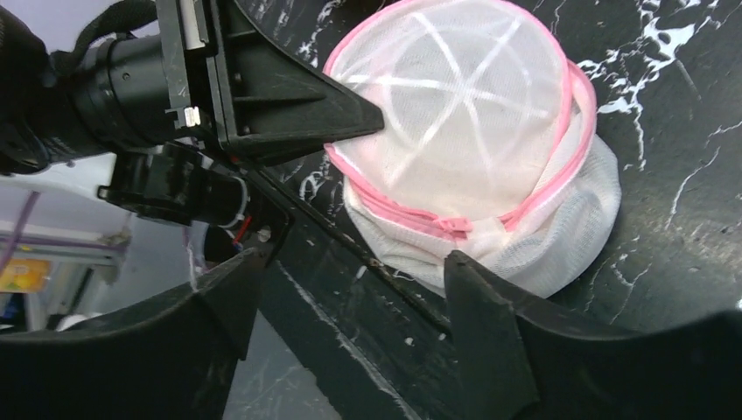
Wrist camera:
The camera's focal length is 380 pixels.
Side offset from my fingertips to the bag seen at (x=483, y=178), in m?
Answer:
0.067 metres right, roughly.
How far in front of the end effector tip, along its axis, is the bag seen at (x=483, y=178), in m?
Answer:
0.058 metres more.
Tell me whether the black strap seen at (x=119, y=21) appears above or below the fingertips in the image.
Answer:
In the image, the black strap seen at (x=119, y=21) is above the fingertips.
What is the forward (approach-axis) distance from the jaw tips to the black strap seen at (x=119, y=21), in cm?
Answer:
Approx. 12.2 centimetres.
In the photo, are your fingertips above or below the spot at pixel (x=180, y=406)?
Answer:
The fingertips appear above the spot at pixel (x=180, y=406) in the photo.
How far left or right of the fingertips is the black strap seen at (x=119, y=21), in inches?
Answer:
Roughly 4.8 inches left.
